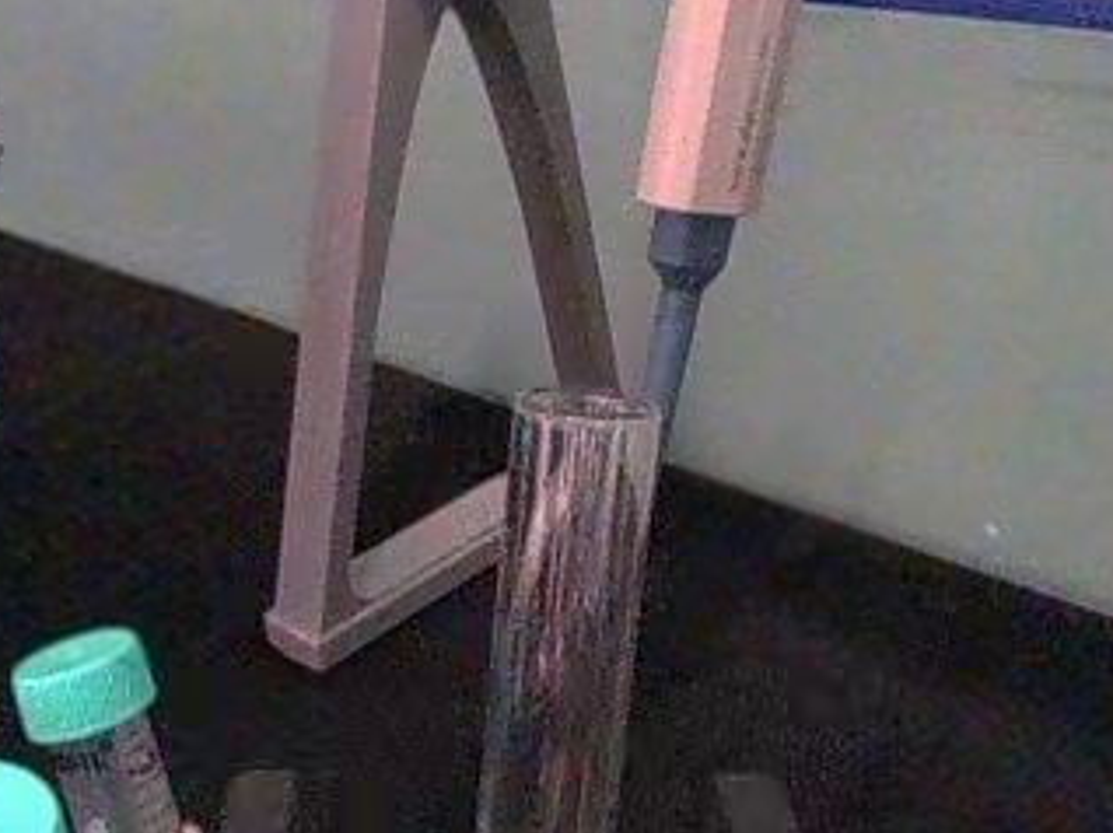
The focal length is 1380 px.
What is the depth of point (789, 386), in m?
0.482
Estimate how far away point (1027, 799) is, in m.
0.356
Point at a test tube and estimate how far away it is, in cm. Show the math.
Pixel: (586, 449)
Opposite edges: (486, 744), (622, 757)
Apparent size = √((622 - 486)² + (757 - 744)²) = 137 px
True size ≈ 1.7 cm
Depth = focal length · true size / apparent size = 1380 · 1.7 / 137 = 17.1 cm
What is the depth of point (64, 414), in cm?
59.5
